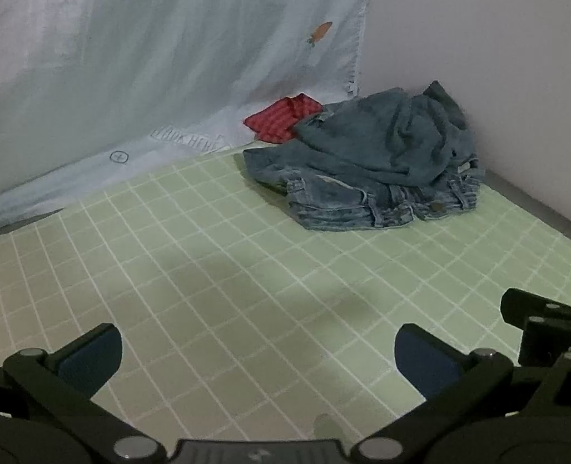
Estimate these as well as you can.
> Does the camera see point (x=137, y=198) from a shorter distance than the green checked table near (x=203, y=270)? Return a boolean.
false
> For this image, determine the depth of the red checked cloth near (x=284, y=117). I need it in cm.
73.3 cm
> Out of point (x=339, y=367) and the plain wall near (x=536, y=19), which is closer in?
point (x=339, y=367)
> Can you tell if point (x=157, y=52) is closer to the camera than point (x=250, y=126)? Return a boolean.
true
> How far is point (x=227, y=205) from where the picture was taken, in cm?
59.4 cm
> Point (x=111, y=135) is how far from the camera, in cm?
53.7 cm
